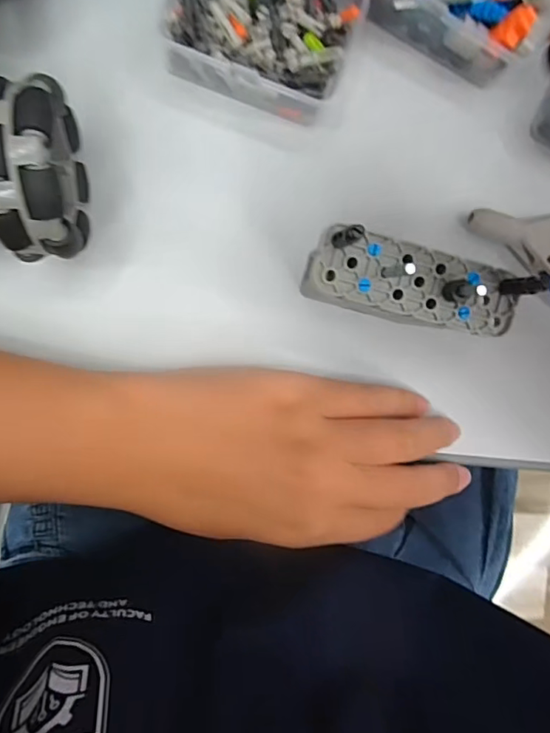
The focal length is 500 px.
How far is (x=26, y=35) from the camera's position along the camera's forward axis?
199 mm

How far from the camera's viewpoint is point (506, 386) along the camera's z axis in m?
0.260

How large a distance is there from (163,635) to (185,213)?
188 mm

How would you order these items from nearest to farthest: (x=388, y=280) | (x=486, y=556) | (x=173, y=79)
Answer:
(x=388, y=280) < (x=173, y=79) < (x=486, y=556)

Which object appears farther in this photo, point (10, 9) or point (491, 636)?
point (491, 636)

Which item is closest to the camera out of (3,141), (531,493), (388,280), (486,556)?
(3,141)

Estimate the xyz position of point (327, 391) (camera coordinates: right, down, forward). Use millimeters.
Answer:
(21, 10, 212)

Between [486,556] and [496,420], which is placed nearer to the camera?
[496,420]

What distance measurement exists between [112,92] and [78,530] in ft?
0.962

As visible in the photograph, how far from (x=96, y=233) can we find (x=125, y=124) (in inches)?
1.93

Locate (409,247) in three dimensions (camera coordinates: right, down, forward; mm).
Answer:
(47, -42, 180)

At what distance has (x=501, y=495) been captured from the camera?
1.463ft

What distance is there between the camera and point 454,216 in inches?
9.45

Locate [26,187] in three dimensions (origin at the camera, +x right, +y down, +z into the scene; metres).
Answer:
(-0.080, -0.057, 0.154)

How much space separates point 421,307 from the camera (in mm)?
183

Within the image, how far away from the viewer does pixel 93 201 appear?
21.0 centimetres

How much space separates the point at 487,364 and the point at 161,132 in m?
0.190

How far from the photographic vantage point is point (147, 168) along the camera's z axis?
0.708 feet

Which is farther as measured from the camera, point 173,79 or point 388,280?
point 173,79

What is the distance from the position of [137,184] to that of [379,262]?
11.3cm

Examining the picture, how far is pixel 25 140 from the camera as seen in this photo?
0.151 meters

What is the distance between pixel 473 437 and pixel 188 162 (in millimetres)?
192

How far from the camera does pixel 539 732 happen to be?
0.211m
